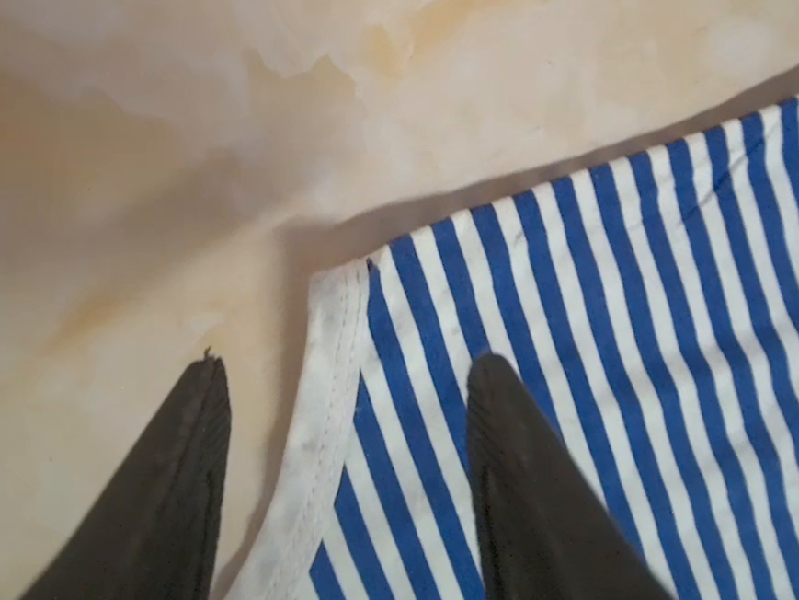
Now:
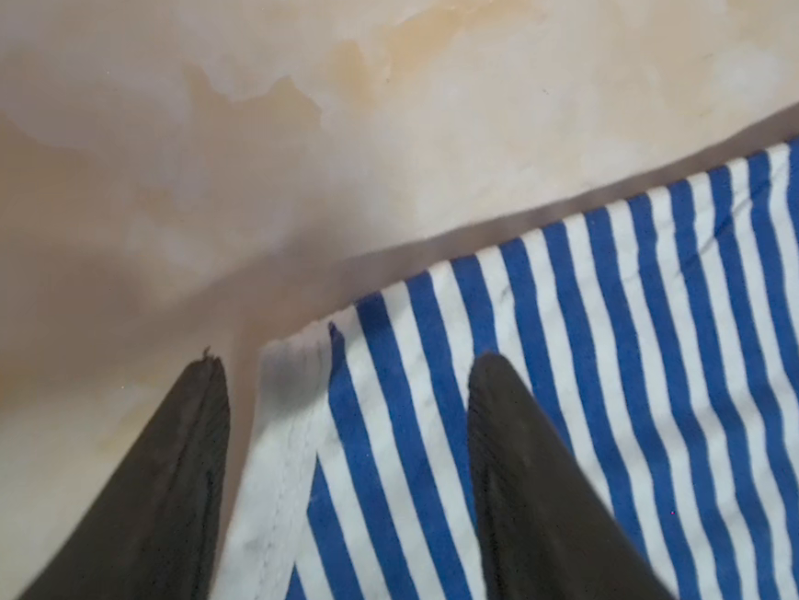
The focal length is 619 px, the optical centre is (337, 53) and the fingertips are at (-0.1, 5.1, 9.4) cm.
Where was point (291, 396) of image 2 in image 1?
[337, 318]
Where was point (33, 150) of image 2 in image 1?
[126, 119]
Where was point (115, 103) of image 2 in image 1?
[188, 80]
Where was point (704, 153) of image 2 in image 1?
[703, 114]
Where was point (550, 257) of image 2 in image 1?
[559, 206]
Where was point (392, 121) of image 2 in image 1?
[416, 91]
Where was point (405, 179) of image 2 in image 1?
[429, 140]
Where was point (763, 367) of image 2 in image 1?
[766, 310]
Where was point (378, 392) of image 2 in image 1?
[410, 319]
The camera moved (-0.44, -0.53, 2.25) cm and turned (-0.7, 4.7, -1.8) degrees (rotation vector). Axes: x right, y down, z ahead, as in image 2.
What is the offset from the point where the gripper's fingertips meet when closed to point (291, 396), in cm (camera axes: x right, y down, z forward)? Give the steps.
Same point in image 1: (337, 318)
Lens distortion: small
With the camera's turn undone = (337, 318) rotated by (0.7, -4.7, 1.8) degrees = (278, 309)
Disparity in y = 309 - 396 = -87 px
Pixels from centre = 309 - 53 = 256 px
Depth = (focal length * move down - pixels from centre * move ahead) / disparity = (619 * (-0.53) - 256 * 2.25) / (-87) = (-328.07 - 576) / (-87) = -904.07 / (-87) = 10.4 cm
Right of the camera ~ -0.8 cm
Down from the camera ~ 5.4 cm
Offset = (right, down, depth) - fingertips = (-0.8, 5.4, 10.4) - (-0.1, 5.1, 9.4) = (-0.7, 0.3, 1.0) cm
Would the fingertips close on that exact spot? maybe
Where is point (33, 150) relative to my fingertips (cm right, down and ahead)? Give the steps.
Same point in image 1: (126, 119)
Lens distortion: small
With the camera's turn undone = (126, 119) rotated by (0.7, -4.7, 1.8) degrees = (66, 106)
Disparity in y = 106 - 150 = -44 px
Pixels from centre = 106 - 53 = 53 px
Depth = (focal length * move down - pixels from centre * move ahead) / disparity = (619 * (-0.53) - 53 * 2.25) / (-44) = (-328.07 - 119.25) / (-44) = -447.32 / (-44) = 10.2 cm
Right of the camera = (x - centre x) * depth / focal length = (33 - 337) * 10.2 / 619 = -5.0 cm
Down from the camera = (y - centre y) * depth / focal length = (150 - 53) * 10.2 / 619 = 1.6 cm
Offset = (right, down, depth) - fingertips = (-5.0, 1.6, 10.2) - (-0.1, 5.1, 9.4) = (-4.9, -3.5, 0.8) cm
Would the fingertips close on that exact spot? no
